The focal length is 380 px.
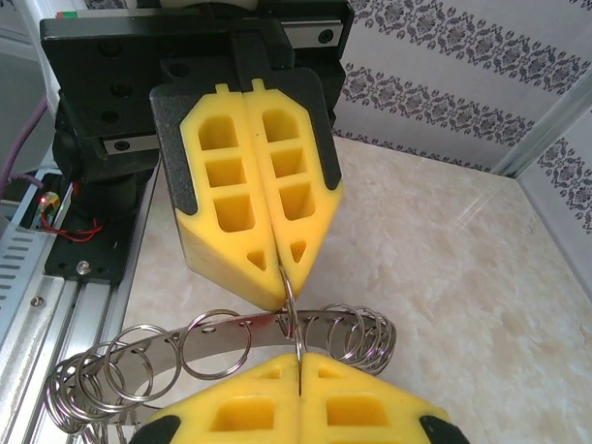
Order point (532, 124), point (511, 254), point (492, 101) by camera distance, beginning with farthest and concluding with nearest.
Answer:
1. point (532, 124)
2. point (492, 101)
3. point (511, 254)

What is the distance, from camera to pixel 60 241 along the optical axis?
0.388 meters

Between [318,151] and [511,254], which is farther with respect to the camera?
[511,254]

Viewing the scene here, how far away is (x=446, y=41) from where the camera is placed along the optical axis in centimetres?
64.7

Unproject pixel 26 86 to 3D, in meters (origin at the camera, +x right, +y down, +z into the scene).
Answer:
(-0.366, -0.183, 0.519)

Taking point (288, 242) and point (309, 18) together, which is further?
point (309, 18)

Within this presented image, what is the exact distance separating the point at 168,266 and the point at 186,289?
0.035 meters

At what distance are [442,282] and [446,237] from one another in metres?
0.097

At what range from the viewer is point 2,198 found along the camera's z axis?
40.5cm

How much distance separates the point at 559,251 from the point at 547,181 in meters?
0.176

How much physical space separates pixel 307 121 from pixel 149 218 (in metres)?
0.374

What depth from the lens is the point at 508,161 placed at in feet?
2.813

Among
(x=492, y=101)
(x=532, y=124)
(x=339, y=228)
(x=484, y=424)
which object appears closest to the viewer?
(x=484, y=424)

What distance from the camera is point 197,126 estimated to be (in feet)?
0.359

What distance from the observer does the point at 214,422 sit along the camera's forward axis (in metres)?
0.066

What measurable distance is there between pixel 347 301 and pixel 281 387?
402mm

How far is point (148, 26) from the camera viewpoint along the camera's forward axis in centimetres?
11.6

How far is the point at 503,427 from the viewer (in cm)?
42.1

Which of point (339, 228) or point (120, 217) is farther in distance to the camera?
point (339, 228)

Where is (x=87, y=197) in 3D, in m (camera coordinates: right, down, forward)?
(-0.206, -0.024, 0.378)

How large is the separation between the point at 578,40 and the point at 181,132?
81.8cm

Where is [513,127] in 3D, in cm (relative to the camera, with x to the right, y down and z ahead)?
(45.7, -19.9, 79.7)

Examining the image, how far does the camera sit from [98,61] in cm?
11.4
